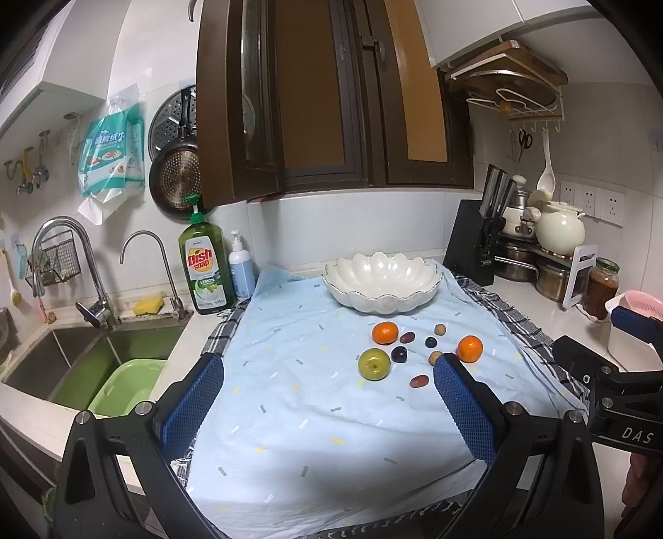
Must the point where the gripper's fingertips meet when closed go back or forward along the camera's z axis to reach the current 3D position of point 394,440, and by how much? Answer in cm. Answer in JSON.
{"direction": "forward", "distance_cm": 12.1}

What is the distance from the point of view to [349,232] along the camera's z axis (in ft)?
2.317

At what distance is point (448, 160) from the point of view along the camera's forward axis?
74.2 centimetres

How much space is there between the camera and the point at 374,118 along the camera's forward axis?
64.9 centimetres

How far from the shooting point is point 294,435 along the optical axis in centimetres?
27.1

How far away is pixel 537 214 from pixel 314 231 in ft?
1.938

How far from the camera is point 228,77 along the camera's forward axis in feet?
0.931

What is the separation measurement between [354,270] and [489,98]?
0.644 metres

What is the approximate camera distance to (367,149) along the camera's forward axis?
0.710m

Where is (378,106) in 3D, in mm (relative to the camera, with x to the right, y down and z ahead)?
(155, -535, 635)

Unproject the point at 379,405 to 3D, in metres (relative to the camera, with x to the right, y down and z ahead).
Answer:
(0.069, 0.166, 0.308)

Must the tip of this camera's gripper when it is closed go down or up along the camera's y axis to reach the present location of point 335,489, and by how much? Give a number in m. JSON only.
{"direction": "down", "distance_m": 0.180}

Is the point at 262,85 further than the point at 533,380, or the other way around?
the point at 262,85

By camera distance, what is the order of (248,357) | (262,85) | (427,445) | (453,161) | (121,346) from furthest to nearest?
(453,161) → (121,346) → (262,85) → (248,357) → (427,445)

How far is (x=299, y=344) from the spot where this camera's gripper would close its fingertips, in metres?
0.339

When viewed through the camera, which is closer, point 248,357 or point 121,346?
point 248,357

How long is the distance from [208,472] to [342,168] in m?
0.835

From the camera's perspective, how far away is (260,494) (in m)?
0.192

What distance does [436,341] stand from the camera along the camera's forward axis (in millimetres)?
416

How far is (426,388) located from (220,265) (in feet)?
1.669

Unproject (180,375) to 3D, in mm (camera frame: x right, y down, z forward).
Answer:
(-265, 167, 381)

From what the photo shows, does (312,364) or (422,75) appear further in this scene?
(422,75)

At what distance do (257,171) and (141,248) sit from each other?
1.520 ft

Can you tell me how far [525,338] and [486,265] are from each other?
27.8 cm

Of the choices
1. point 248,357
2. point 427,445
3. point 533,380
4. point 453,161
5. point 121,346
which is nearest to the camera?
point 427,445

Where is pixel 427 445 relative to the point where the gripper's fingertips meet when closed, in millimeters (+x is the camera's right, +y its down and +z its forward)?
(116, 156, 105)

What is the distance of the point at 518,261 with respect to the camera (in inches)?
23.88
